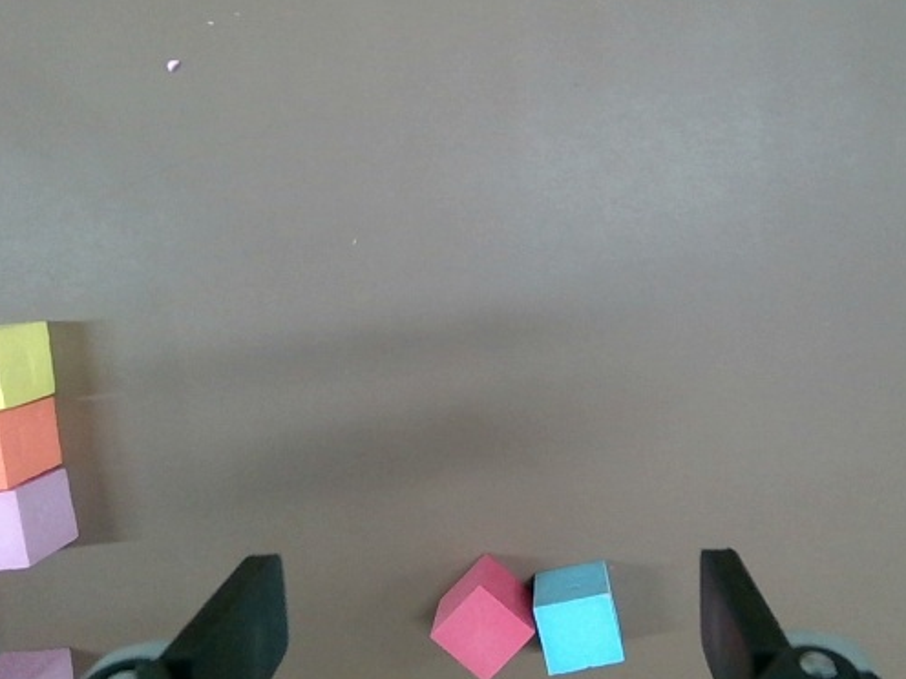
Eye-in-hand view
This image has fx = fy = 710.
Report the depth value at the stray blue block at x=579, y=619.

554 millimetres from the camera.

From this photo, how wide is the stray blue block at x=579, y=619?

My estimate is 65 millimetres.

